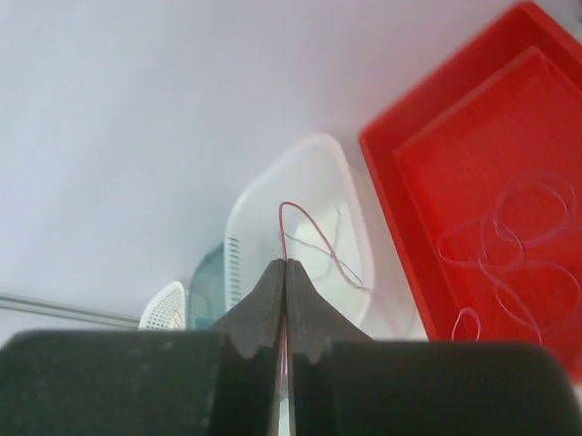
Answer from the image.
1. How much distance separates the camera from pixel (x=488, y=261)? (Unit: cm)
~50 cm
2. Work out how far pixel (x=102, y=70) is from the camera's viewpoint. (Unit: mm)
~514 mm
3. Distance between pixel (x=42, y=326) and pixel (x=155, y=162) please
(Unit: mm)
~619 mm
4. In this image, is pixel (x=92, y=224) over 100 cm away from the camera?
No
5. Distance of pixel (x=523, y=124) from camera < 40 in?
Yes
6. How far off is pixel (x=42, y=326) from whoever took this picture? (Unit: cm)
~97 cm
